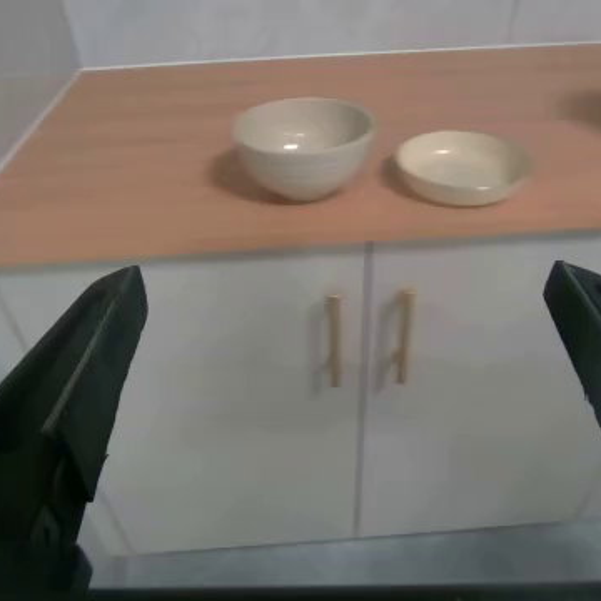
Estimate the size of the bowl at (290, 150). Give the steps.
Real size ≈ 12.1 cm
Edge pixels: (239, 150), (368, 150)
Size in pixels = 368 − 239 = 129 px
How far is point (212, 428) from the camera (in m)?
0.731
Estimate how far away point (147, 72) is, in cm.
91.8
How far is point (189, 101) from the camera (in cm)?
81.5
